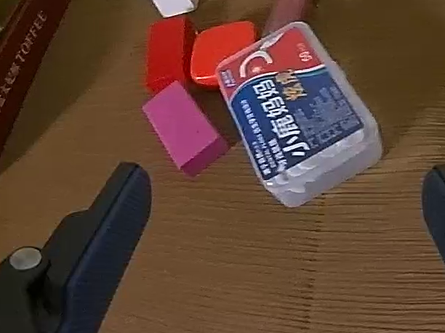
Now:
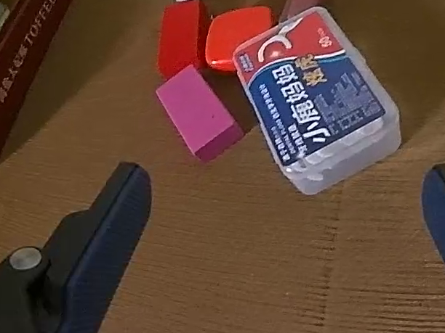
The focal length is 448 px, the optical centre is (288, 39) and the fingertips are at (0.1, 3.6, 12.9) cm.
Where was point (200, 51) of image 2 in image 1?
[185, 67]
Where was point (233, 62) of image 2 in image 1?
[216, 77]
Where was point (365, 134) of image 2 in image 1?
[346, 146]
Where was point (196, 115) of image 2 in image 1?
[182, 130]
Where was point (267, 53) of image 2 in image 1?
[248, 68]
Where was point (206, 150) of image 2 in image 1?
[191, 165]
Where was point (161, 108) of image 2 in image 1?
[148, 124]
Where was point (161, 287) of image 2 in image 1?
[150, 298]
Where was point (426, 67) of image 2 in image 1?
[408, 77]
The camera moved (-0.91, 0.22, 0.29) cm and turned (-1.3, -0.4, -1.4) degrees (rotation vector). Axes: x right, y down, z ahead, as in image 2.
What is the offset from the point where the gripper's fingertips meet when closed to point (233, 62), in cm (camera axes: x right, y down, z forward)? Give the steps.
Match in image 1: (216, 77)
Lens distortion: too large to triangulate
Estimated depth ~ 25.1 cm
Right of the camera = (x - centre x) * depth / focal length = (233 - 288) * 25.1 / 448 = -3.1 cm
Down from the camera = (y - centre y) * depth / focal length = (62 - 39) * 25.1 / 448 = 1.3 cm
Offset = (right, down, depth) - fingertips = (-3.1, 1.3, 25.1) - (0.1, 3.6, 12.9) = (-3.2, -2.3, 12.2) cm
Between the fingers? no
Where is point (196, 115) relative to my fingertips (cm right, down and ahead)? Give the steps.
Match in image 1: (182, 130)
Lens distortion: too large to triangulate
Estimated depth ~ 25.4 cm
Right of the camera = (x - centre x) * depth / focal length = (196 - 288) * 25.4 / 448 = -5.2 cm
Down from the camera = (y - centre y) * depth / focal length = (115 - 39) * 25.4 / 448 = 4.3 cm
Offset = (right, down, depth) - fingertips = (-5.2, 4.3, 25.4) - (0.1, 3.6, 12.9) = (-5.3, 0.7, 12.5) cm
Between the fingers? no
